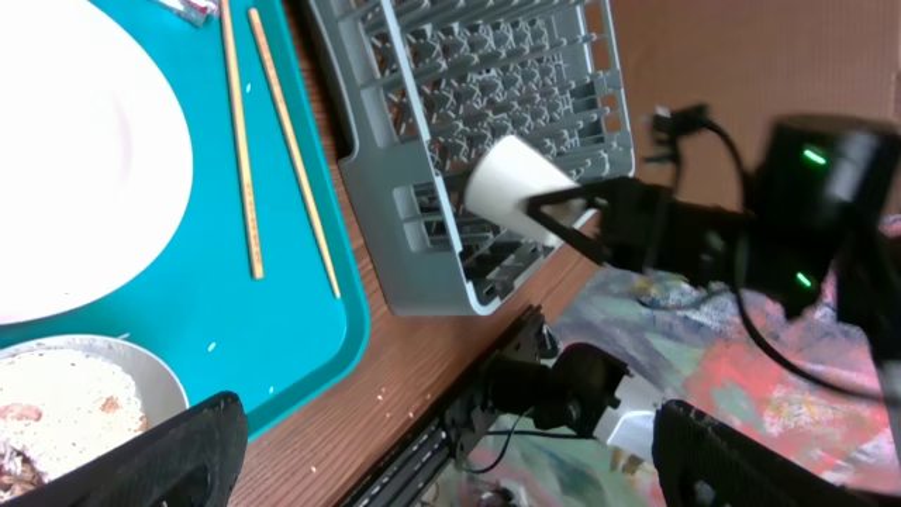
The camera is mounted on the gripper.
Which way, left or right, should you tell someone standing in front of the camera and facing it to turn so the plate at 95,140 is straight ahead?
right

As the wrist camera sees it, which direction, left or right, takes the gripper away from contact with the white cup at 514,175?
left

